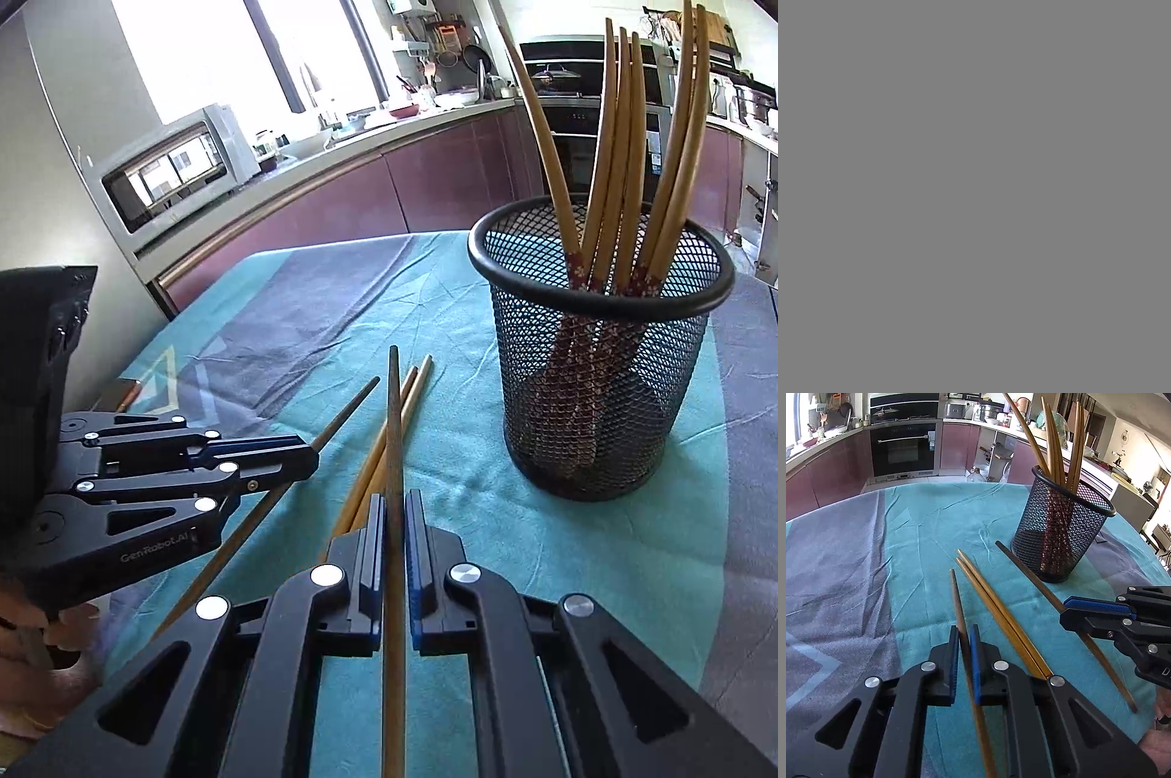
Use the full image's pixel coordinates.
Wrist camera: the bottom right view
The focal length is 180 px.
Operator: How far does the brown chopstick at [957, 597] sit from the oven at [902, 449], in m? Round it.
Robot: 2.26 m
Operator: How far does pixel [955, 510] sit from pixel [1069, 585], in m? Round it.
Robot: 0.17 m
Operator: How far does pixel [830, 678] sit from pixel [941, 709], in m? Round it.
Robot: 0.09 m
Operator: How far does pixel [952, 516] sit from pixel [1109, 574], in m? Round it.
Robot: 0.24 m
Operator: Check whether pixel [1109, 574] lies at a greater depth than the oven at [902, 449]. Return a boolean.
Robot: false
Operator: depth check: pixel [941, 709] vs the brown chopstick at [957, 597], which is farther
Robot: the brown chopstick at [957, 597]
